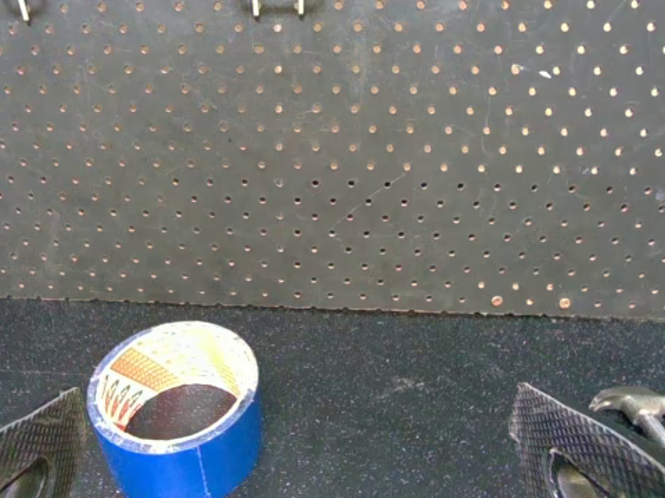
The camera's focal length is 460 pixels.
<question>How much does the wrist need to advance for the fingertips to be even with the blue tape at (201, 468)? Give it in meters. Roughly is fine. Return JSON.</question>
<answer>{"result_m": 0.07}</answer>
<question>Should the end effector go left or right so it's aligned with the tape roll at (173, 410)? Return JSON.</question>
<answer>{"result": "left"}</answer>
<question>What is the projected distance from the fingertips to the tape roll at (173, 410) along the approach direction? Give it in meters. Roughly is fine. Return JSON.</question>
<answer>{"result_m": 0.13}</answer>
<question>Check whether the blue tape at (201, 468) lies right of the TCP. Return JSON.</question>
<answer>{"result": false}</answer>
